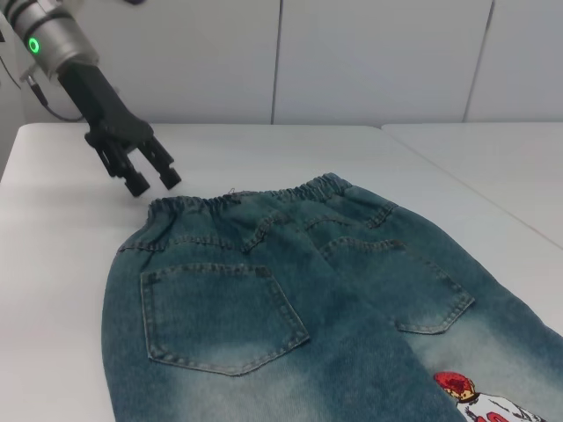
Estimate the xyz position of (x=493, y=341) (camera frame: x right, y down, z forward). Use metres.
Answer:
(0.169, 0.106, 0.439)

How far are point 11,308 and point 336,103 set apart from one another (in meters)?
0.685

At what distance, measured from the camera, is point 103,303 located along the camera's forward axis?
1.444 ft

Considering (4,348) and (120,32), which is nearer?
(4,348)

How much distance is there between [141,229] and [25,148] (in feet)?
1.016

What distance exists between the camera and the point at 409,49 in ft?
3.153

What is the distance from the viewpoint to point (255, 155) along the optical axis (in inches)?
31.50

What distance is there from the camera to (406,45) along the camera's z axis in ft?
3.135

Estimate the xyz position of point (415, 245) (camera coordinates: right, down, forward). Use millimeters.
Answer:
(136, 35, 568)

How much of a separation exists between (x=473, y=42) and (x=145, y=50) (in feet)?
1.928

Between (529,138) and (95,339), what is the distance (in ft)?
2.934

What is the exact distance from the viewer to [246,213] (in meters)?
0.580

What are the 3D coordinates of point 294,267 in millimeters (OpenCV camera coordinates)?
(7, 52, 504)

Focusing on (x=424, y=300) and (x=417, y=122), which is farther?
(x=417, y=122)

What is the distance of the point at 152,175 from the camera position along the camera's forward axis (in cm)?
69.4

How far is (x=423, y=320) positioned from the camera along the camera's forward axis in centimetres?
45.6

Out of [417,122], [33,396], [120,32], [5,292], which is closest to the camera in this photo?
[33,396]

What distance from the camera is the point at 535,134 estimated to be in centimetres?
105.0

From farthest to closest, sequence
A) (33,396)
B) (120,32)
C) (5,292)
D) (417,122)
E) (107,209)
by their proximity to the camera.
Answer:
(417,122) → (120,32) → (107,209) → (5,292) → (33,396)

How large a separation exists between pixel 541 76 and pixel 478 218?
0.563 m

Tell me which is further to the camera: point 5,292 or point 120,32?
point 120,32

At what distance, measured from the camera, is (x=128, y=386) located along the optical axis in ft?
1.187

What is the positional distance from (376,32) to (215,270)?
611mm
